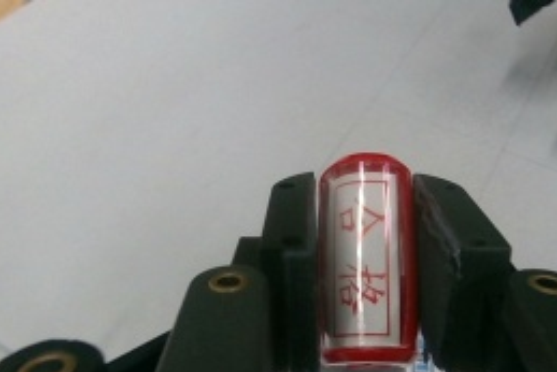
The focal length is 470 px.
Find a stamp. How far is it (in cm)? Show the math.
Position in the image: (366, 259)
Endpoints: (367, 153), (367, 364)
Apparent size = 364 − 153 = 211 px
Physical size ≈ 4.7 cm
Distance from the camera = focal length × physical size / apparent size = 470 × 4.7 / 211 = 10.5 cm
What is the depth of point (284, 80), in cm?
32.6
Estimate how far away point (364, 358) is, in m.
0.098
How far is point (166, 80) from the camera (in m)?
0.326
